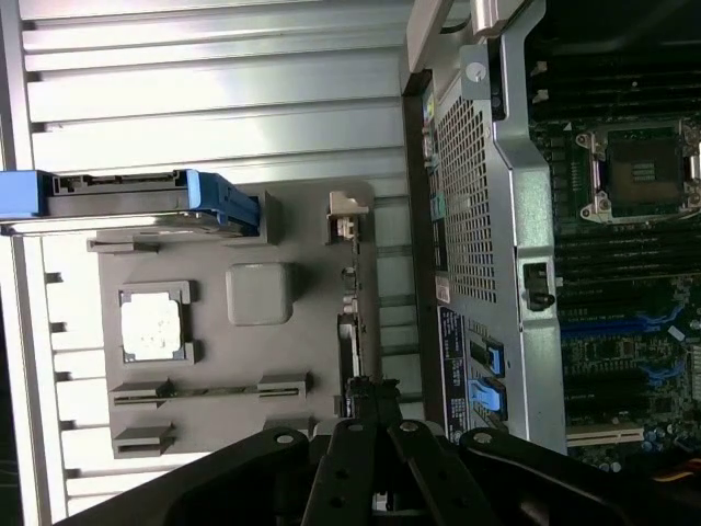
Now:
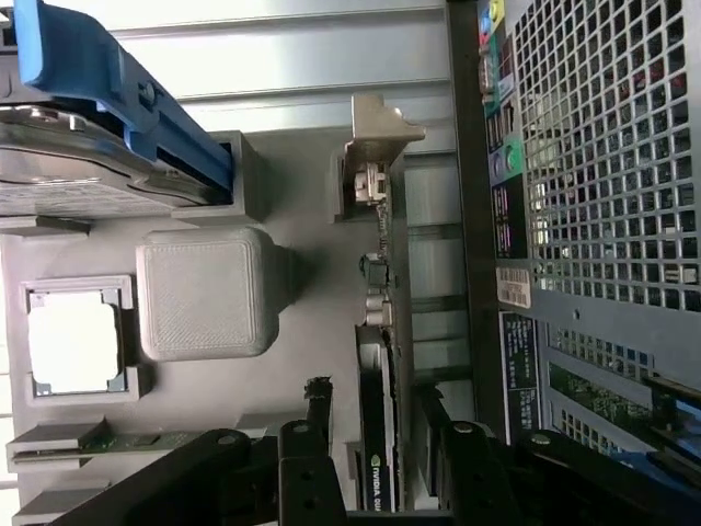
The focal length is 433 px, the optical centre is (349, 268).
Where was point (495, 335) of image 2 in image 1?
[435, 322]
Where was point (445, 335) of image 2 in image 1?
[403, 323]
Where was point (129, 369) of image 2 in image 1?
[187, 344]
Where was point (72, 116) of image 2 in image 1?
[199, 213]
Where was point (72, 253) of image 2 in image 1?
[147, 265]
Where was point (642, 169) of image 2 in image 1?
[480, 229]
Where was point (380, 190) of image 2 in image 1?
[350, 232]
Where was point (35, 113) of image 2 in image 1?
[185, 213]
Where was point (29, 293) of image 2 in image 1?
[120, 293]
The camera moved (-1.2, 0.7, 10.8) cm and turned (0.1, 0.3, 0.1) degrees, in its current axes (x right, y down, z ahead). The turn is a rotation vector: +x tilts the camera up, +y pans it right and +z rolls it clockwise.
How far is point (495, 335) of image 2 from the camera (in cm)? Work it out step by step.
Same point in image 1: (435, 322)
Lens distortion: small
Corrected for the turn = (435, 322) rotated by (-0.1, -0.3, -0.1) degrees = (433, 323)
Shift in x = 433 - 495 = -62 px
Pixels from centre = 433 - 349 = 84 px
Depth = (focal length * move right - pixels from centre * move ahead) / shift = (433 * (-1.2) - 84 * 10.8) / (-62) = (-519.6 - 907.2) / (-62) = -1426.8 / (-62) = 23.0 cm
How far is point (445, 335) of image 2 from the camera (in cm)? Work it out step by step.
Same point in image 1: (403, 323)
Lens distortion: small
Corrected for the turn = (403, 323) rotated by (-0.1, -0.3, -0.1) degrees = (401, 324)
Shift in x = 401 - 445 = -44 px
Pixels from centre = 401 - 349 = 52 px
Depth = (focal length * move right - pixels from centre * move ahead) / shift = (433 * (-1.2) - 52 * 10.8) / (-44) = (-519.6 - 561.6) / (-44) = -1081.2 / (-44) = 24.6 cm
